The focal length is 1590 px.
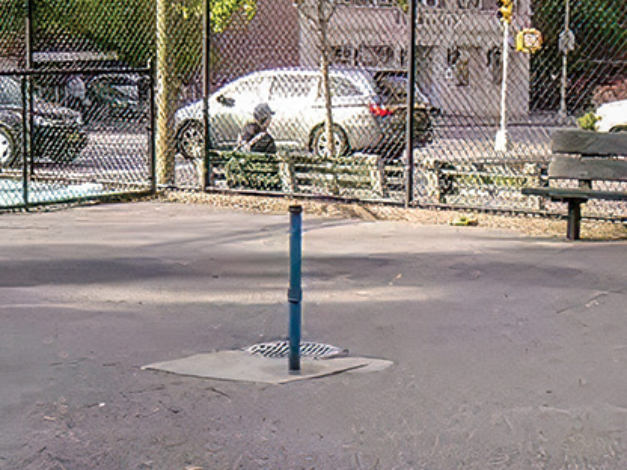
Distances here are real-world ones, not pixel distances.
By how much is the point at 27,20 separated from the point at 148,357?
10591 mm

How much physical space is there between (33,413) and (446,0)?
144 feet

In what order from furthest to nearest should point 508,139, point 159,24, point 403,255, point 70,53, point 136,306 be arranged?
point 70,53
point 508,139
point 159,24
point 403,255
point 136,306

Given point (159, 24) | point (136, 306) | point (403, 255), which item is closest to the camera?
point (136, 306)

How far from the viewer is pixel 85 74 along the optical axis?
17722 mm

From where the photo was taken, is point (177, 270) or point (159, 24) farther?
point (159, 24)

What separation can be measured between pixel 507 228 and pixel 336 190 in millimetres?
2369

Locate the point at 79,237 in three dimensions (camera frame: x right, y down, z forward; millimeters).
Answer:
(-2223, 21, 15014)

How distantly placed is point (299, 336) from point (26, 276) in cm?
430

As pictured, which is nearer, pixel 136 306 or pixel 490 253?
pixel 136 306

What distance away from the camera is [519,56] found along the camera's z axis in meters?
54.6

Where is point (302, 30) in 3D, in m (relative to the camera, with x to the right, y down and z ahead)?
(-0.35, -6.17, 48.24)

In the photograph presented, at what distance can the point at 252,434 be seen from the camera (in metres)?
7.25

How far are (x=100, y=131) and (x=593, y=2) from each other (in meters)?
47.8

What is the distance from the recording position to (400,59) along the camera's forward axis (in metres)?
47.1

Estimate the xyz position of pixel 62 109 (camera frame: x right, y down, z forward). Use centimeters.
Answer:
(-341, -171, 2150)

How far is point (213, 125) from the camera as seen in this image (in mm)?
25519

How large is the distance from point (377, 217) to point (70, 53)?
30.1 metres

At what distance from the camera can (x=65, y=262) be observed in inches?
518

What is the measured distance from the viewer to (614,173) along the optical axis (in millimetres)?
14807

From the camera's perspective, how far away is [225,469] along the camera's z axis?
6662 millimetres

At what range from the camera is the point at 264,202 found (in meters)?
17.9

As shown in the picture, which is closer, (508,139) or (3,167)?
(3,167)
